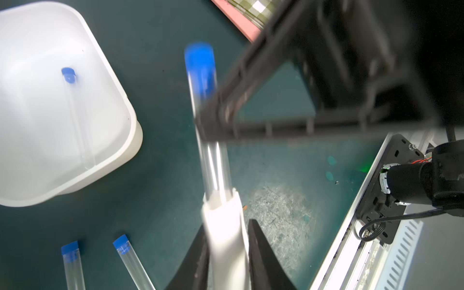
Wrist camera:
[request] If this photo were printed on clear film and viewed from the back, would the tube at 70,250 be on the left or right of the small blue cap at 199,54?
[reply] Right
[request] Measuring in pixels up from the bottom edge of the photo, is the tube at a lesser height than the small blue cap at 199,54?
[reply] Yes
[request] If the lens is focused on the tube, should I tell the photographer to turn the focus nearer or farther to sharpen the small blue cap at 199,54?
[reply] Nearer
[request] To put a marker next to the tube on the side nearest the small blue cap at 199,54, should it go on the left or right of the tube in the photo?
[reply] Right
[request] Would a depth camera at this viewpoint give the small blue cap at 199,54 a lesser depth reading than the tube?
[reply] Yes
